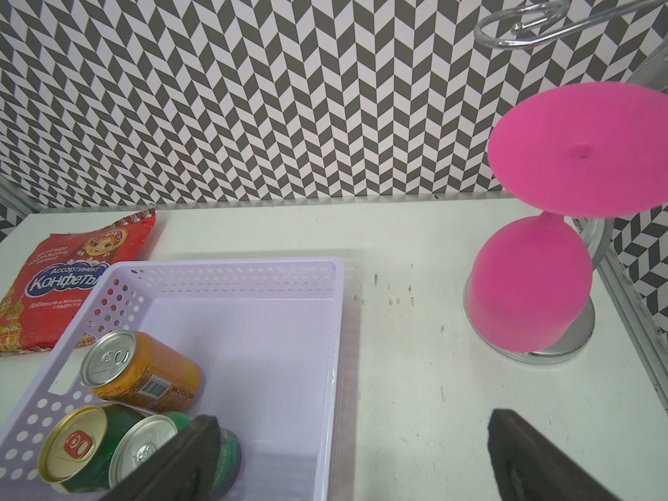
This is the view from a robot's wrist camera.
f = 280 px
What's the depth to the spot at (504,468), in inches? Use a full sentence.
=> Measured from the camera, the spot at (504,468) is 3.1 inches away.
How much larger is the depth of the spot at (282,239) than that of the spot at (229,380), in inches? Use a full sentence.
=> Measured from the camera, the spot at (282,239) sits behind the spot at (229,380) by 5.6 inches.
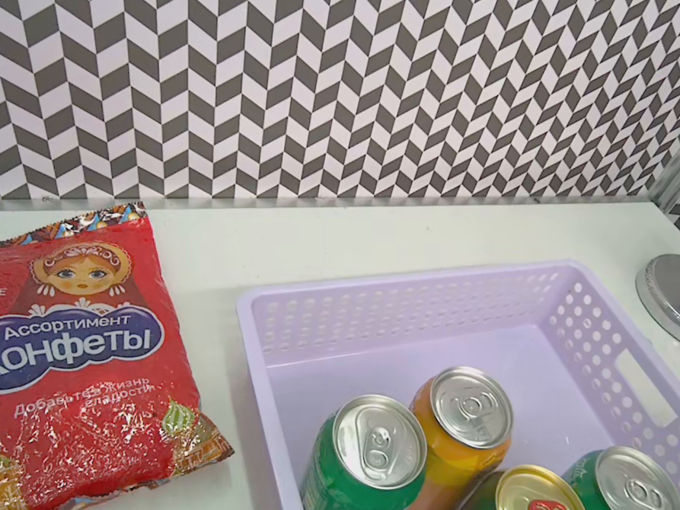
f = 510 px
What's the depth to the spot at (32,136), in inches? Use a full sentence.
=> Measured from the camera, the spot at (32,136) is 18.9 inches away.
How much larger is the depth of the spot at (442,119) than that of the spot at (29,76), in inches? Use a full sentence.
=> Measured from the camera, the spot at (442,119) sits behind the spot at (29,76) by 6.7 inches.
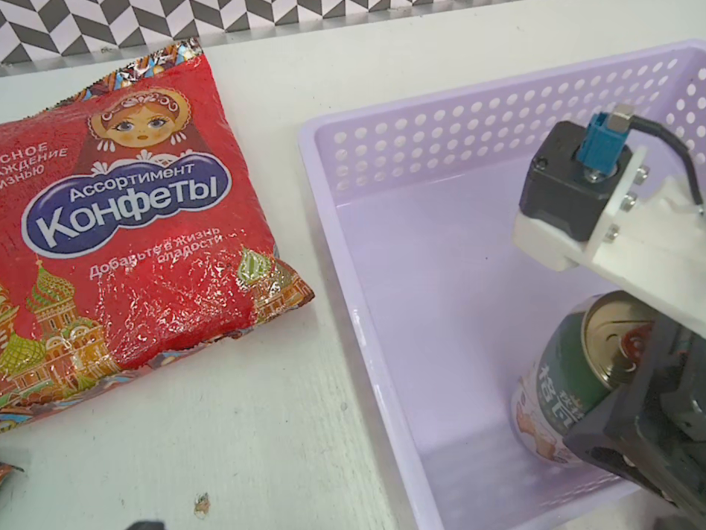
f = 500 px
What's the depth to the spot at (141,335), in inches? Use a full sentence.
=> Measured from the camera, the spot at (141,335) is 12.0 inches away.
How much larger is the depth of the spot at (135,42) than that of the spot at (407,255), in inches? Use a full sentence.
=> Measured from the camera, the spot at (135,42) sits behind the spot at (407,255) by 4.2 inches.
